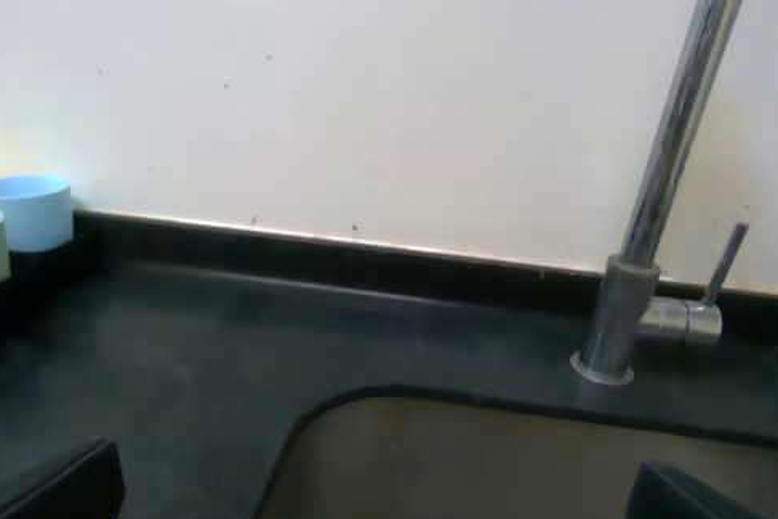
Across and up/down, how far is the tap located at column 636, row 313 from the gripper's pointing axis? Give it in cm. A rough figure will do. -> 19 to the right, then 12 down
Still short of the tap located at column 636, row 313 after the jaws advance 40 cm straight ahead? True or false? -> false
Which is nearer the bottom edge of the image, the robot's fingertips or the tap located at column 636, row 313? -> the robot's fingertips
